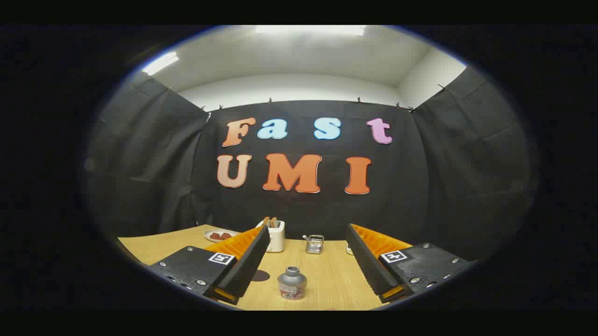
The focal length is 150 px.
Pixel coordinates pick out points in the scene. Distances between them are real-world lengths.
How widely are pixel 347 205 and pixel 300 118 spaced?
2.565 ft

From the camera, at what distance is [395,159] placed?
96.3 cm

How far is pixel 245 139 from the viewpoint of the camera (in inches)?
42.58

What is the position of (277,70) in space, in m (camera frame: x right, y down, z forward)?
(-0.281, -1.288, 1.264)

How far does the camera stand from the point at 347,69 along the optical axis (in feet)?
4.12

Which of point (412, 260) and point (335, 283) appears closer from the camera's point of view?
point (412, 260)

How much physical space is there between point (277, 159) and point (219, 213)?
0.66 m

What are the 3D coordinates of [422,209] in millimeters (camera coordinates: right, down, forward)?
(893, 304, 871)

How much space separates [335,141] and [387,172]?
17.42 inches

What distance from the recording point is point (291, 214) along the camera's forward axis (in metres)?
0.97

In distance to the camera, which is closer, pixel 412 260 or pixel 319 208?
pixel 412 260

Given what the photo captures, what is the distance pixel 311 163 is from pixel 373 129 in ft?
1.83

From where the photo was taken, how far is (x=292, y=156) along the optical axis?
102.6 centimetres

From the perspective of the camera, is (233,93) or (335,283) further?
(233,93)

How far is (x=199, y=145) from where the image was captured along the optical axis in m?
1.06

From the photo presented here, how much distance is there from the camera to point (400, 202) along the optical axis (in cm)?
91.1

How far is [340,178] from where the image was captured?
977mm
